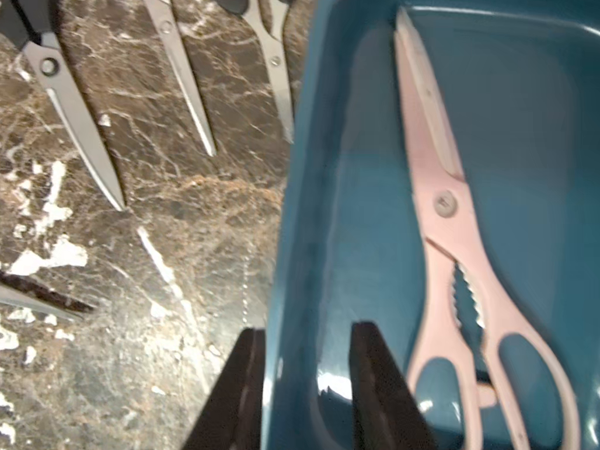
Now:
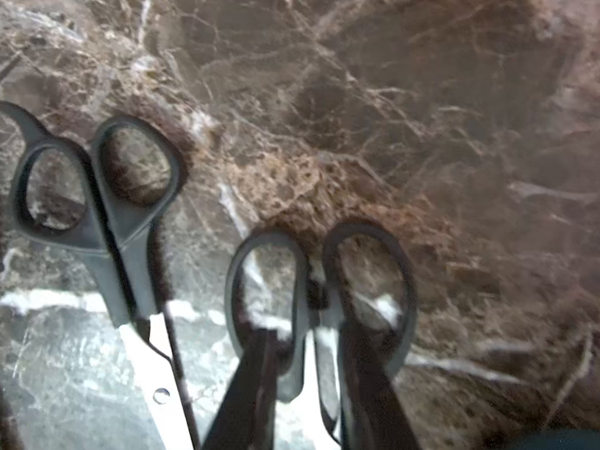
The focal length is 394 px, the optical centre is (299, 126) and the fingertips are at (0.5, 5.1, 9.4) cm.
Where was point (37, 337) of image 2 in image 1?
[91, 12]
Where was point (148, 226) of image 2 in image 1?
out of view
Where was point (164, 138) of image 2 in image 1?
out of view
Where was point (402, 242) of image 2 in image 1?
out of view
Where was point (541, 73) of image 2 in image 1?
out of view
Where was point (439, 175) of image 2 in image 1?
out of view
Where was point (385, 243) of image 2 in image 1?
out of view
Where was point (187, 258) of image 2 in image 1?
out of view
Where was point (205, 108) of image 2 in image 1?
out of view
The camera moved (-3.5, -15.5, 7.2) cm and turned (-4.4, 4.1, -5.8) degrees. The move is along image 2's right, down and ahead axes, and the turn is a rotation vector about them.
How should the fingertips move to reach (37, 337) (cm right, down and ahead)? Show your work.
Same point in image 1: (91, 12)
Lens distortion: small
With the camera's turn undone = (91, 12) rotated by (4.4, -4.1, 5.8) degrees = (62, -51)
Shift in y = -51 - 337 = -388 px
Pixels from centre = -51 - 126 = -177 px
Depth = (focal length * move down - pixels from centre * move ahead) / shift = (394 * (-15.5) - (-177) * 7.2) / (-388) = (-6107 - (-1274.4)) / (-388) = -4832.6 / (-388) = 12.5 cm
Right of the camera: about -8.3 cm
Down from the camera: about 6.3 cm
From the fingertips = (right, down, depth) - fingertips = (-8.3, 6.3, 12.5) - (0.5, 5.1, 9.4) = (-8.8, 1.2, 3.1) cm
Between the fingers? no
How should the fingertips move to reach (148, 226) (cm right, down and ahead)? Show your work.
Same point in image 1: out of view, so can't triangulate
Depth by eye: about 12.4 cm
Right of the camera: about -4.7 cm
Down from the camera: about 2.9 cm
From the fingertips = (right, down, depth) - fingertips = (-4.7, 2.9, 12.4) - (0.5, 5.1, 9.4) = (-5.2, -2.2, 3.0) cm
Between the fingers? no
